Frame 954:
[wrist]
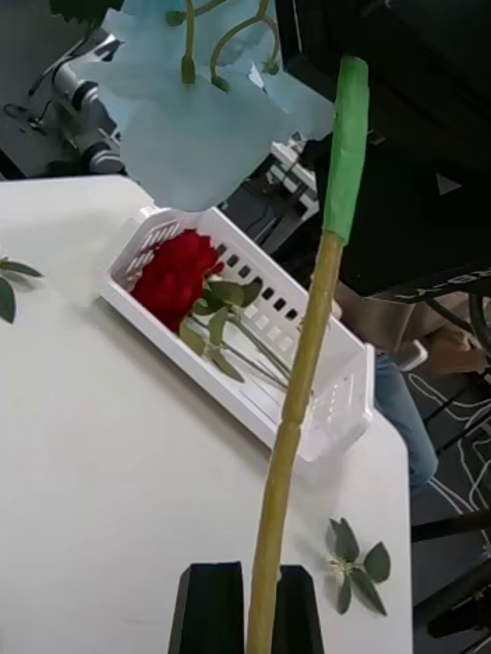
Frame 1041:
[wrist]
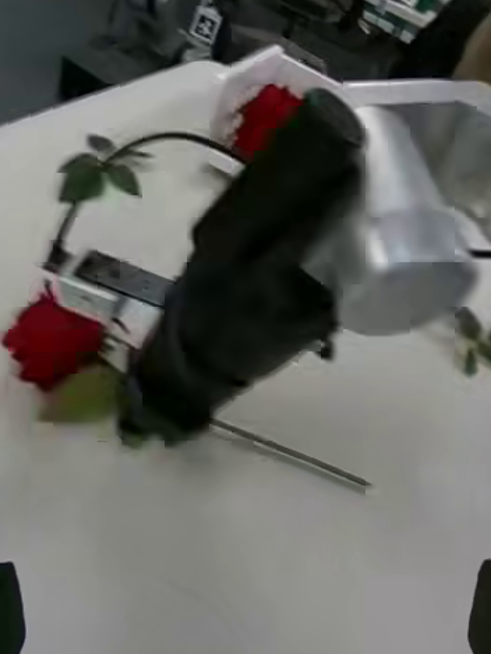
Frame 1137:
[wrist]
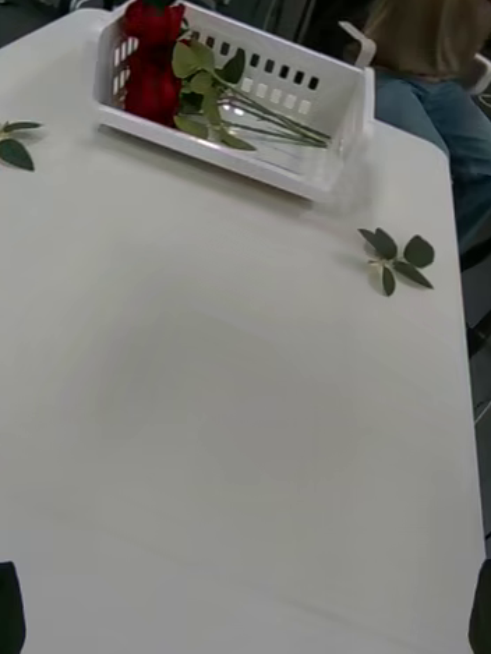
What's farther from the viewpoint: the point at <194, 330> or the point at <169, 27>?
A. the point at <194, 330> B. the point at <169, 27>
B. the point at <169, 27>
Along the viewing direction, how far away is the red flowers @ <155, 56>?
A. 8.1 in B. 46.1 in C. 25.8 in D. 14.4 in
C. 25.8 in
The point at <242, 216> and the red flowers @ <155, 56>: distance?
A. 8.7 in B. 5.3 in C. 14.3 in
A. 8.7 in
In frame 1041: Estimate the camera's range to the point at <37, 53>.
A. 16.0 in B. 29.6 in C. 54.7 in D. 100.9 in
D. 100.9 in
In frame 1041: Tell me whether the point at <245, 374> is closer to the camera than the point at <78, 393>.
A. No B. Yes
B. Yes
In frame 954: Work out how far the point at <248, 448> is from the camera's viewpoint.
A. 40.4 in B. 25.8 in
B. 25.8 in
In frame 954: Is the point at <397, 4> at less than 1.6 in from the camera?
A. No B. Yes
A. No
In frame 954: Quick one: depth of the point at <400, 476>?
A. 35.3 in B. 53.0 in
A. 35.3 in
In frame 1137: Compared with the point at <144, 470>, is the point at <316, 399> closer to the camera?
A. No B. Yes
A. No
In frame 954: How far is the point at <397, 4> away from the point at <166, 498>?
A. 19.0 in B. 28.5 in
A. 19.0 in
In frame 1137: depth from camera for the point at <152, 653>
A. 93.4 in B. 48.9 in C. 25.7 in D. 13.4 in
D. 13.4 in
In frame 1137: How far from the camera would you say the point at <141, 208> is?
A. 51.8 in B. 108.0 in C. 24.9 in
C. 24.9 in
